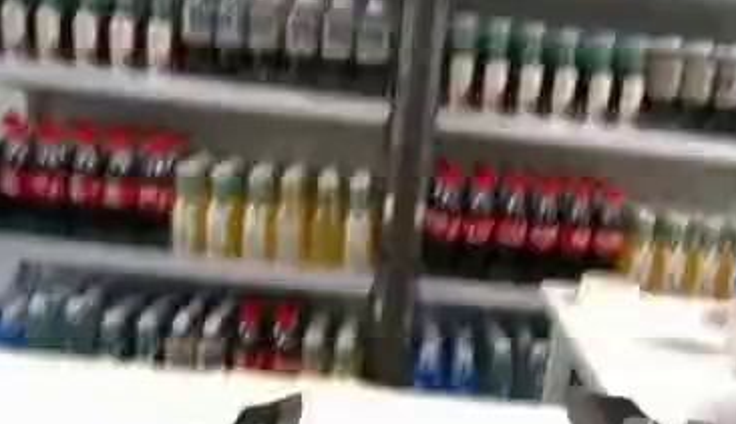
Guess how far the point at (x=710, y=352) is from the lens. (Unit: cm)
roughly 72.3 centimetres

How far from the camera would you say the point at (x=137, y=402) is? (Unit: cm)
roughly 51.6 centimetres

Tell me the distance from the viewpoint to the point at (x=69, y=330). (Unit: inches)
roughly 54.5 inches

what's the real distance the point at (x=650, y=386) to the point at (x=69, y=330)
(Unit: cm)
roughly 116.7 centimetres

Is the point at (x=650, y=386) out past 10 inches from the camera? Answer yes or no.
yes

